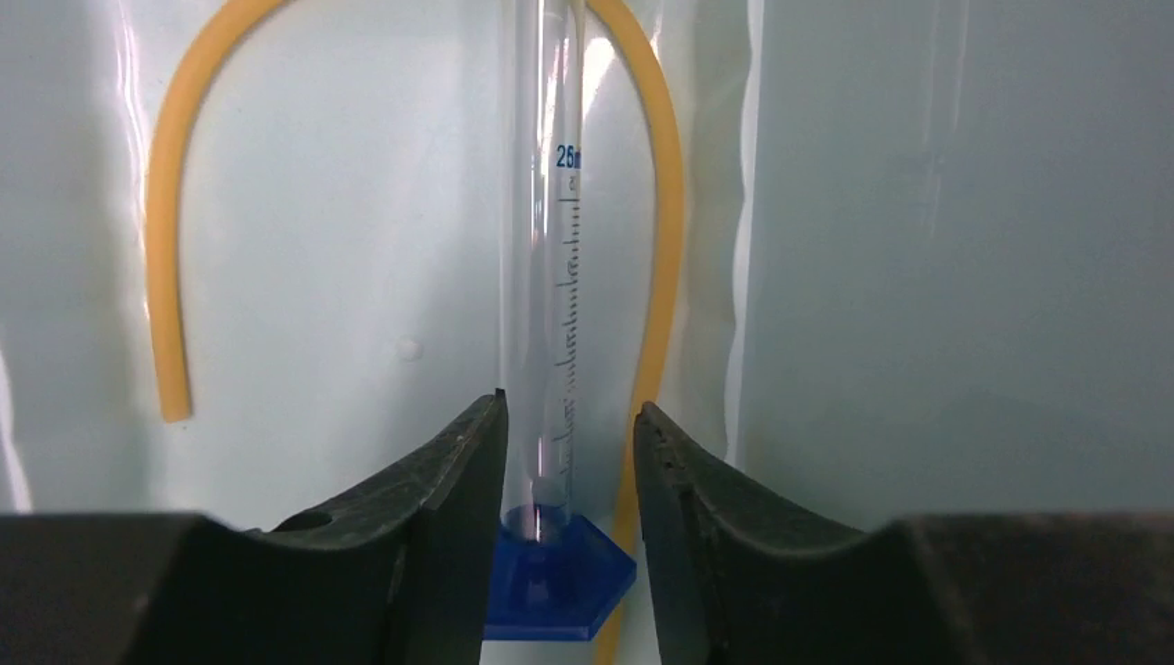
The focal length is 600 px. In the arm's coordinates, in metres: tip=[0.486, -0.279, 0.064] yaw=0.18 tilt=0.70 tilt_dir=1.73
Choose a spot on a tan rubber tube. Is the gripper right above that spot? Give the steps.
Tan rubber tube: pixel (159, 236)
Spot straight below the gripper: (566, 377)
Error right in the image ~ -0.120 m
Error up in the image ~ 0.043 m
Image right, in the arm's axes = (cos(yaw), sin(yaw)) = (cos(0.18), sin(0.18)) = (0.984, 0.179)
Image up, in the arm's axes = (-sin(yaw), cos(yaw)) = (-0.179, 0.984)
Move = error right * image right + error up * image up = -0.120 * (0.984, 0.179) + 0.043 * (-0.179, 0.984) = (-0.126, 0.021) m
Target = tip + move = (0.486, -0.279) + (-0.126, 0.021) = (0.360, -0.258) m
Distance to move = sqrt((-0.126)**2 + 0.021**2) = 0.128 m
Lined up (within 0.02 m)? 0.128 >= 0.02, so no
